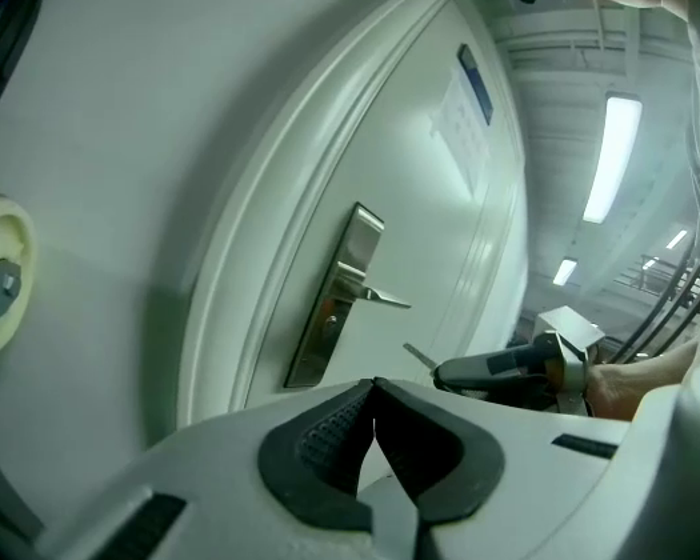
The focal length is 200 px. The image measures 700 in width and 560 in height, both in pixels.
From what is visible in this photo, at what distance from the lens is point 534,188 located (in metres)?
1.47

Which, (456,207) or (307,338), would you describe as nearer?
(307,338)

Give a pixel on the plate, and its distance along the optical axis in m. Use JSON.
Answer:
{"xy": [330, 299], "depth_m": 0.317}

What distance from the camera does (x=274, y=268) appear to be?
255 millimetres

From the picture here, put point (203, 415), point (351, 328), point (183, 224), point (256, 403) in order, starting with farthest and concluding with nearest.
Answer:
point (351, 328)
point (256, 403)
point (203, 415)
point (183, 224)

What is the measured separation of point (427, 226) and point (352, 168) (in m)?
0.24

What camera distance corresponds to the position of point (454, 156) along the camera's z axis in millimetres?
444

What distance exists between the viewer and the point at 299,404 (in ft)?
0.25

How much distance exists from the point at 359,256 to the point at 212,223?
0.22 meters

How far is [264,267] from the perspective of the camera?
0.24m

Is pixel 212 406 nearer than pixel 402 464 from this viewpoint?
No

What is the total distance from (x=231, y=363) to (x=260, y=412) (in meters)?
0.22

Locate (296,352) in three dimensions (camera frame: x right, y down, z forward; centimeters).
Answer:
(-8.8, 11.8, 31.5)

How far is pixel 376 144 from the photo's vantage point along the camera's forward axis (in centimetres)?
29.9

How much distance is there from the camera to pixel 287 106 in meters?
0.18

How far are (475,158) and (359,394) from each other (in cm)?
73.6

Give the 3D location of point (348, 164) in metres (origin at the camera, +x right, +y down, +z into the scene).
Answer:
(-0.004, -0.175, 0.282)

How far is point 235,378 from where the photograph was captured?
0.834ft
